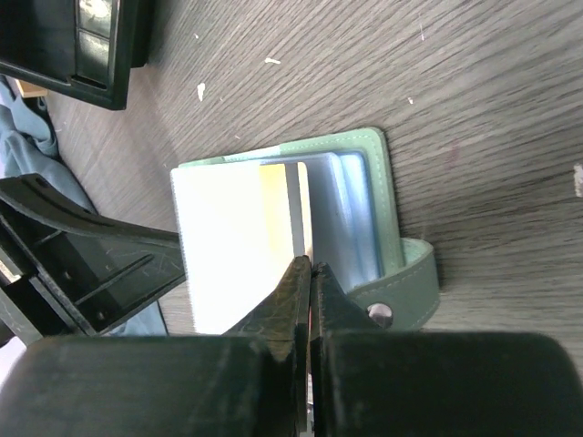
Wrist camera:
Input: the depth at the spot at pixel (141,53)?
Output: The z-distance from the camera to the spot at pixel (141,53) is 0.244m.
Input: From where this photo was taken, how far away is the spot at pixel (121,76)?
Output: Relative to the camera, the spot at pixel (121,76) sits at a depth of 0.226m.
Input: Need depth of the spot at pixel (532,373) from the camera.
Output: Seen from the camera, the spot at pixel (532,373) lies at a depth of 0.031m.
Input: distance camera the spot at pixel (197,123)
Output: Looking through the camera, the spot at pixel (197,123) is about 0.233m away.
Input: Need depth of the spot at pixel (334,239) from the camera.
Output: The range from the camera to the spot at pixel (334,239) is 0.151m.
